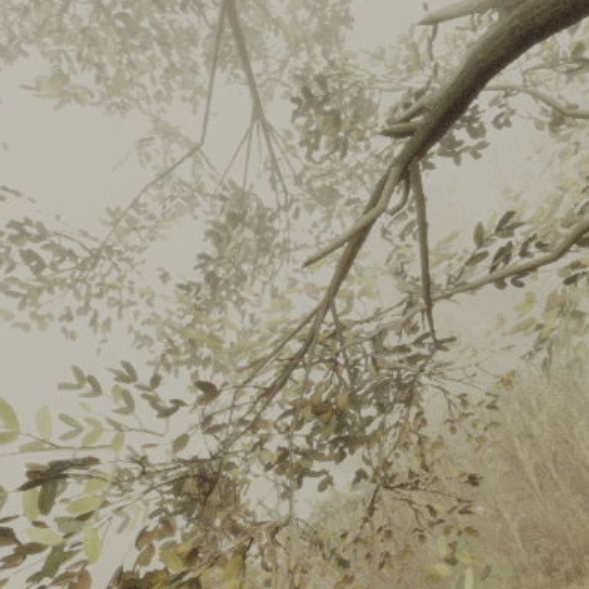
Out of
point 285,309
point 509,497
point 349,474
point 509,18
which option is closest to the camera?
point 509,18

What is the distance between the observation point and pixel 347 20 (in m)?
7.69

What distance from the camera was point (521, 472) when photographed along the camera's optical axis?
6.29 metres

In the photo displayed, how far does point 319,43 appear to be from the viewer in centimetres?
818

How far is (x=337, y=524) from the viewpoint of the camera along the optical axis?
880 cm

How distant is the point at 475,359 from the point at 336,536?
72.7 ft

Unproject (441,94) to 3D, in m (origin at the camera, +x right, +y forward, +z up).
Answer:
(0.80, 2.65, 1.05)

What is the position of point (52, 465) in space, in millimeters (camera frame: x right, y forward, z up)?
(-1159, 2289, -838)

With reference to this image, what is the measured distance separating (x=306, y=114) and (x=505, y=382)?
13.5ft

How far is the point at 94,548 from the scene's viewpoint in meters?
2.41

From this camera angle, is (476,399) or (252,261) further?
(476,399)

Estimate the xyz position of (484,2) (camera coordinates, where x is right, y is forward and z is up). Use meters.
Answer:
(0.92, 2.41, 1.38)

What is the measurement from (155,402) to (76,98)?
11.9ft

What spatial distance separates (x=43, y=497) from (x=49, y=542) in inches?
8.7

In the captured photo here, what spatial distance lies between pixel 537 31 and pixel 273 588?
3.16 meters

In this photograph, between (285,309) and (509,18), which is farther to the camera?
(285,309)

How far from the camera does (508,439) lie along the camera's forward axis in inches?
248

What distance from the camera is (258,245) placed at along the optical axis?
6516mm

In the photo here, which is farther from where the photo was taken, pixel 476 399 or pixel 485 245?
pixel 476 399

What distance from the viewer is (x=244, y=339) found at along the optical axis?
4.27 m

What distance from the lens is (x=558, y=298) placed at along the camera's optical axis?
3.44 metres

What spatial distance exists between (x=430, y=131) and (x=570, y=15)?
0.78 metres

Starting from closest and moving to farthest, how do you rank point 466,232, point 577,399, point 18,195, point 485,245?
1. point 485,245
2. point 18,195
3. point 577,399
4. point 466,232
